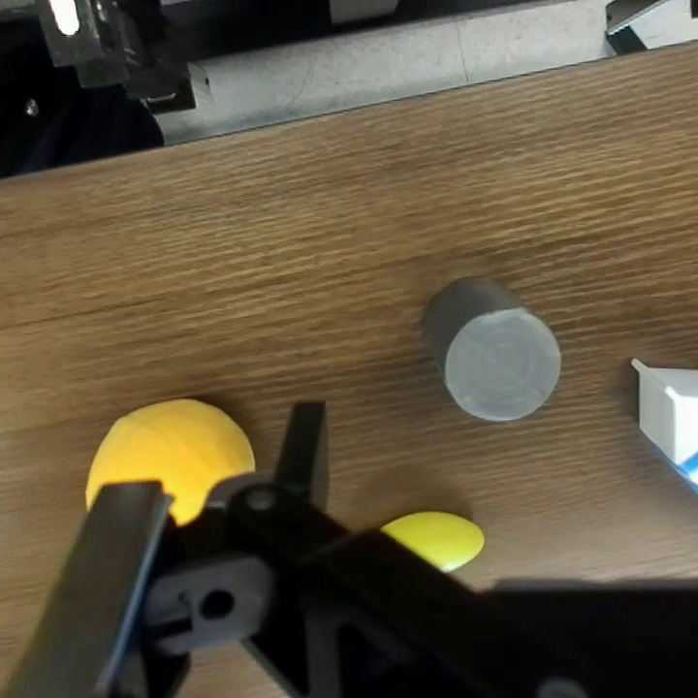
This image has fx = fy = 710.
1. I'd like to know the width of the grey cylinder at x=492, y=345. (in metres) Leave out the unit.
0.041
2. How far does the camera sit from the grey cylinder at x=492, y=345 in metres? Leave out the unit.
0.253
